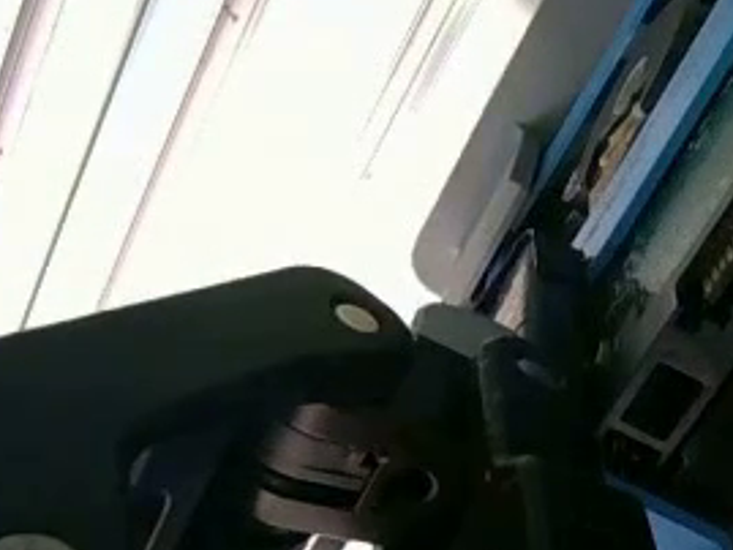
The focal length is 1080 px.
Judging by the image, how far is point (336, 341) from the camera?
108mm

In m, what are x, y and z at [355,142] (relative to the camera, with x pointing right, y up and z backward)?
(-0.002, 0.031, -0.268)

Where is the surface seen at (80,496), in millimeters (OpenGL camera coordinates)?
(-20, -16, -80)

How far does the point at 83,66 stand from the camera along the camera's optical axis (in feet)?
0.903

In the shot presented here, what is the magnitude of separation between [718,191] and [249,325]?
0.169 feet

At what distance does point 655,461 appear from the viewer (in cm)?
11.4

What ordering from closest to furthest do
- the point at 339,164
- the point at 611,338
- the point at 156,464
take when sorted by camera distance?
the point at 156,464
the point at 611,338
the point at 339,164

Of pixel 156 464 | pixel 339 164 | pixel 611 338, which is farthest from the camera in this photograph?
pixel 339 164

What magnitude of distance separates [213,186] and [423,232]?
2.10 inches

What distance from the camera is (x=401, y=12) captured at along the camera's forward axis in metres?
0.253

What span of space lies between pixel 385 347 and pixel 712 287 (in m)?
0.035

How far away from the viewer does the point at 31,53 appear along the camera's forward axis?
0.908 feet

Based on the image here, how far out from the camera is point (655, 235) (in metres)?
0.130

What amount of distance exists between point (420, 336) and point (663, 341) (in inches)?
1.08

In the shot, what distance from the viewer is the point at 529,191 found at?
0.237 m

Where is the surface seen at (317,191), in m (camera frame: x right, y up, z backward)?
(-0.011, 0.020, -0.274)

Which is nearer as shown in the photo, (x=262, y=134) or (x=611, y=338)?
(x=611, y=338)

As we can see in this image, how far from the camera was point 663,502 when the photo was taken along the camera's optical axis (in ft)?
0.368

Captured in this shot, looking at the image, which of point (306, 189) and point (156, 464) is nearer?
point (156, 464)

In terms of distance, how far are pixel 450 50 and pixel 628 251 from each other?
12.6 centimetres

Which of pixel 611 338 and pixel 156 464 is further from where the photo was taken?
pixel 611 338

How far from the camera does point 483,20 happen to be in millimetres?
250
